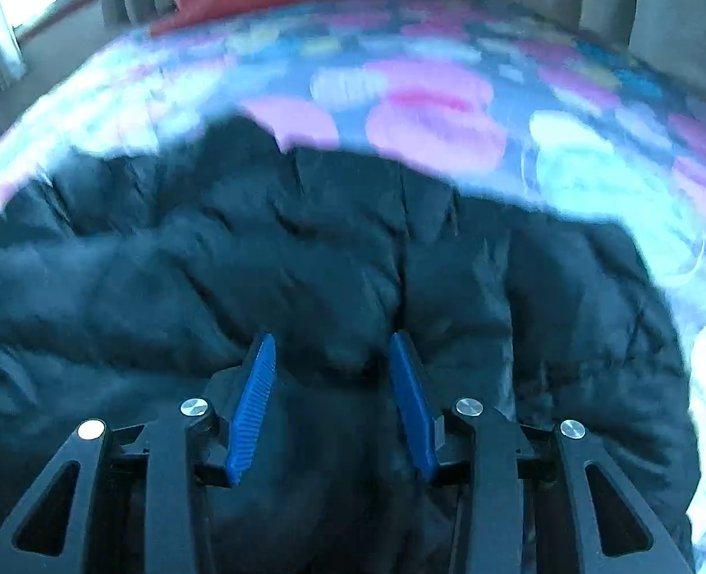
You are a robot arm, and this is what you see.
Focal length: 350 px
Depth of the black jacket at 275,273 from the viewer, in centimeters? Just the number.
15.0
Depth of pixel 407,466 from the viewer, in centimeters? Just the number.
10.5
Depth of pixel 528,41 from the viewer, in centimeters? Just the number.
44.2
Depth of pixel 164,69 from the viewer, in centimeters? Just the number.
46.0
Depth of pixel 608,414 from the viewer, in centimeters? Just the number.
10.3
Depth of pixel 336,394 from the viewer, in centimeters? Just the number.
12.7
